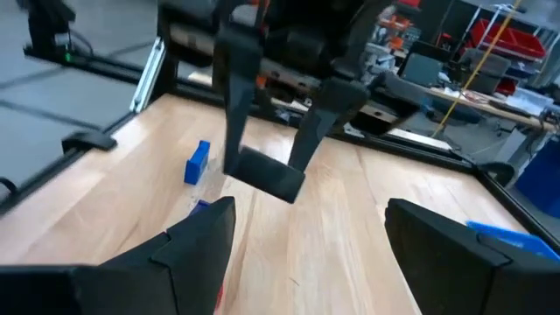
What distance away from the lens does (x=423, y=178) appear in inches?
22.60

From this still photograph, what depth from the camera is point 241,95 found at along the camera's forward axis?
0.16 m

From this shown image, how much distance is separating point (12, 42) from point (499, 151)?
513.9 cm

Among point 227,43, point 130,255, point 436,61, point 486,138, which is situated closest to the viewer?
point 130,255

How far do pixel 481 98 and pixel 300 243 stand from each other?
98.71 inches

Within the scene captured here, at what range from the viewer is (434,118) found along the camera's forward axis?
3.27 meters

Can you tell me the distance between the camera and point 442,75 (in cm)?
247.6

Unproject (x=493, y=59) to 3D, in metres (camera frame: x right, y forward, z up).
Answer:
(2.119, 2.803, 1.002)

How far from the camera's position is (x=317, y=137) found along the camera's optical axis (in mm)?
170

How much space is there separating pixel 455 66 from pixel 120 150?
10.101ft

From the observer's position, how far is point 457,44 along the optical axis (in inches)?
168.36

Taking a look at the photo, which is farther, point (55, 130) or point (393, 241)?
point (55, 130)

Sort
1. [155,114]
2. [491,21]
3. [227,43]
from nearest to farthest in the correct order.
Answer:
[227,43] → [155,114] → [491,21]

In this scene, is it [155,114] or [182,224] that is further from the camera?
[155,114]

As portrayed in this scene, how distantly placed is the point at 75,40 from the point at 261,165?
67.4cm

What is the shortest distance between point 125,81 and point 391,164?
0.59 m

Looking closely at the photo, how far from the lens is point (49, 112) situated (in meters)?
1.84

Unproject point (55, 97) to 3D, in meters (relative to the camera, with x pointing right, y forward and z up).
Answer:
(-1.622, 2.013, 0.443)

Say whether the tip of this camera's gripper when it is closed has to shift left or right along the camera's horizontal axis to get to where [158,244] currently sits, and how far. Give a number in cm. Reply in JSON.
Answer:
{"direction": "left", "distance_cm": 3.9}

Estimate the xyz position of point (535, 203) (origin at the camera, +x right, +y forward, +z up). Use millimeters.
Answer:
(2404, 2654, -419)

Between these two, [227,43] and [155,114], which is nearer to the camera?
[227,43]

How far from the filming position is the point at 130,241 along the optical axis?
0.28m

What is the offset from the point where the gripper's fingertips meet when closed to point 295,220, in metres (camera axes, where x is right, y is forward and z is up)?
(0.008, 0.263, -0.061)

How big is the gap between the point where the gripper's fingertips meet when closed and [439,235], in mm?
47

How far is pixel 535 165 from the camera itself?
2.69m

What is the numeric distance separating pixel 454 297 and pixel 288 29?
0.16 m

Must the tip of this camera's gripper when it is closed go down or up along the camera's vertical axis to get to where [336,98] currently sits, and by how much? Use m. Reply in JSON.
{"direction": "up", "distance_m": 0.056}
